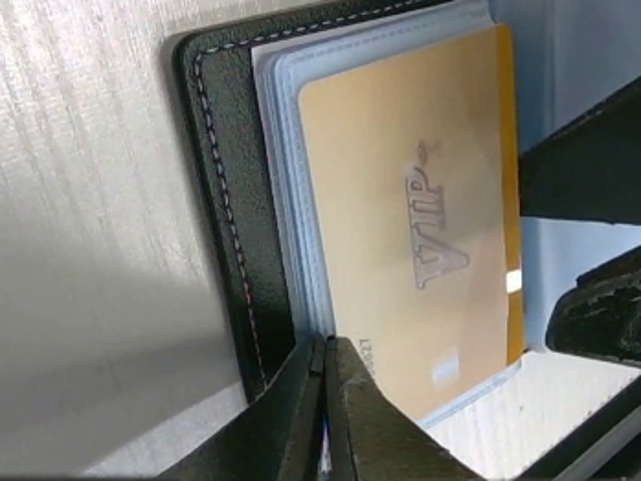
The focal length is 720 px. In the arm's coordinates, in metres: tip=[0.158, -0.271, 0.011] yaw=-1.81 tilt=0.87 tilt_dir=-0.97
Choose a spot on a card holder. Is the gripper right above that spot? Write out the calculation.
Card holder: pixel (212, 59)
Going straight down, the gripper lands at: (313, 347)
Offset right in the image: about -0.024 m
Offset up in the image: about 0.058 m
Image right, in the arm's axes = (cos(yaw), sin(yaw)) = (cos(-1.81), sin(-1.81)) = (-0.237, -0.972)
Image up, in the arm's axes = (-sin(yaw), cos(yaw)) = (0.972, -0.237)
Move = offset right * image right + offset up * image up = -0.024 * (-0.237, -0.972) + 0.058 * (0.972, -0.237) = (0.062, 0.010) m
Target = tip + move = (0.158, -0.271) + (0.062, 0.010) = (0.220, -0.261) m
Distance to move = sqrt(0.062^2 + 0.010^2) = 0.063 m
Lined up (within 0.02 m)? 0.063 >= 0.02, so no
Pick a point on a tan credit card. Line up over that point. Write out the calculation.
Tan credit card: pixel (412, 129)
Going straight down, the gripper lands at: (313, 347)
Offset right in the image: about 0.016 m
Offset up in the image: about 0.045 m
Image right, in the arm's axes = (cos(yaw), sin(yaw)) = (cos(-1.81), sin(-1.81)) = (-0.237, -0.972)
Image up, in the arm's axes = (-sin(yaw), cos(yaw)) = (0.972, -0.237)
Move = offset right * image right + offset up * image up = 0.016 * (-0.237, -0.972) + 0.045 * (0.972, -0.237) = (0.040, -0.026) m
Target = tip + move = (0.158, -0.271) + (0.040, -0.026) = (0.198, -0.297) m
Distance to move = sqrt(0.040^2 + (-0.026)^2) = 0.048 m
Lined up to begin with (within 0.02 m)? 0.048 >= 0.02, so no
